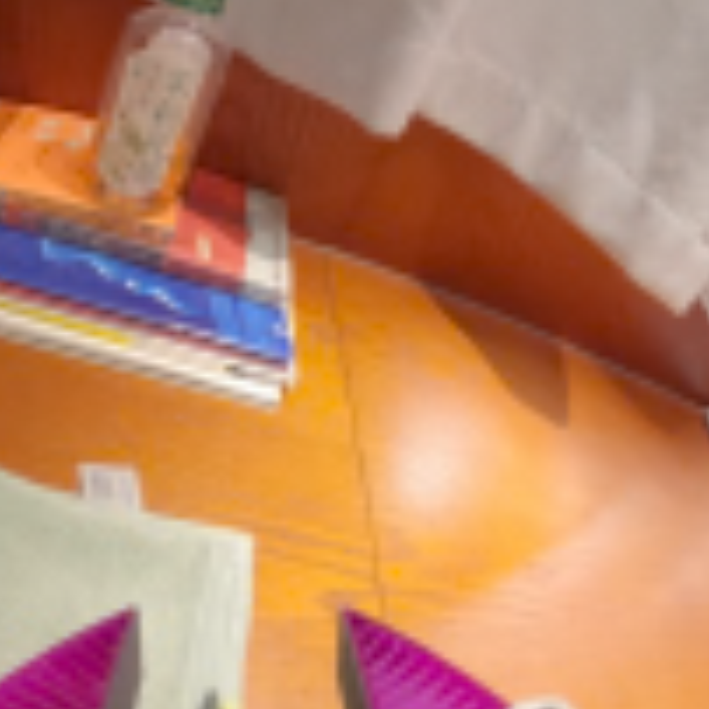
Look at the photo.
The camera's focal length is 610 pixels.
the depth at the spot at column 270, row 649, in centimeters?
26.9 centimeters

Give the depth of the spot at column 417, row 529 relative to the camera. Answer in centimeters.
37.5 centimeters

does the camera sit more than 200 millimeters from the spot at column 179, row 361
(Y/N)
Y

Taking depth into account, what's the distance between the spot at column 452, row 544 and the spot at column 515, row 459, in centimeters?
12.7 centimeters

